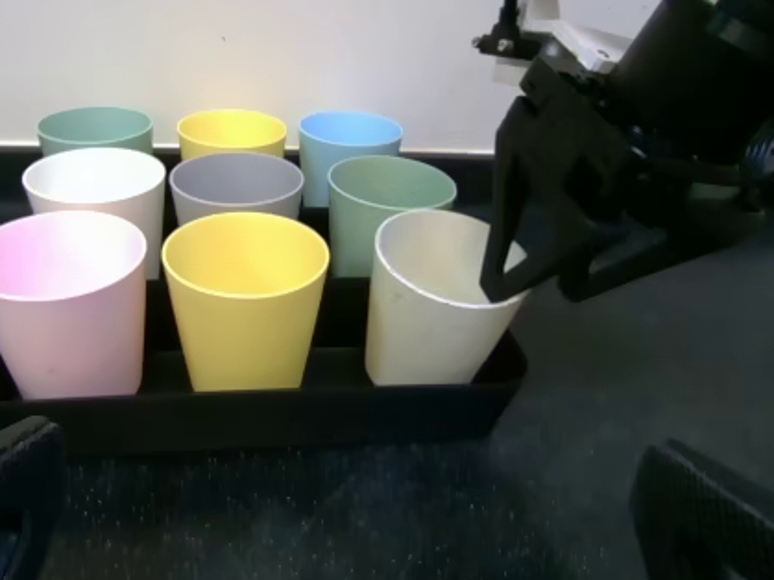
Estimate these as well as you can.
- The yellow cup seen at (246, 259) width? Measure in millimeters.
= 67
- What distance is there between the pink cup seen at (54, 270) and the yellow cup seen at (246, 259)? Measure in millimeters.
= 99
